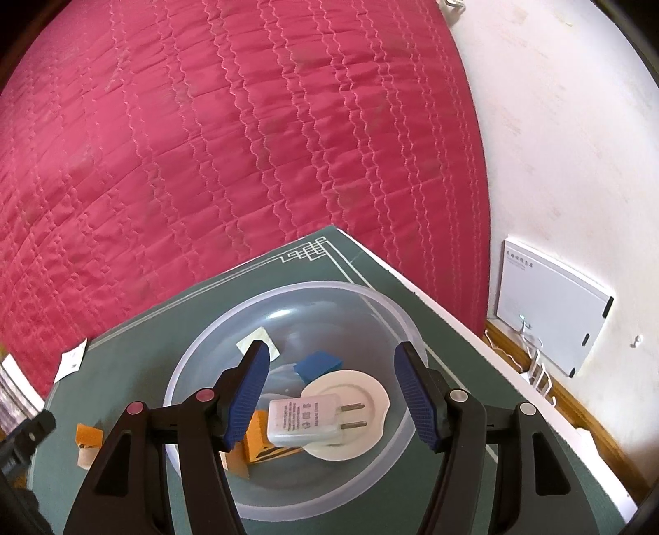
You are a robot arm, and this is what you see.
**Question:** How far do you reckon the white round disc at (x=363, y=387) is from the white plug adapter at (x=303, y=420)?
**Answer:** About 0.049 m

**Question:** How far apart are the spot at (x=224, y=170) and the blue block at (x=319, y=364) in real space, point to point?
**Answer:** About 0.375 m

**Question:** In the actual world, the orange block at (x=258, y=436) is how far from the spot at (x=262, y=311)?
**Answer:** About 0.145 m

**Question:** How much distance separates the camera from the white round disc at (x=363, y=387)?
**Answer:** About 0.158 m

**Question:** Can you tell me whether the blue block at (x=319, y=364) or the white plug adapter at (x=303, y=420) is closer to the camera?
**Answer:** The white plug adapter

**Question:** How far away from the viewer does the spot at (x=155, y=106) sit?
**Answer:** About 0.291 m

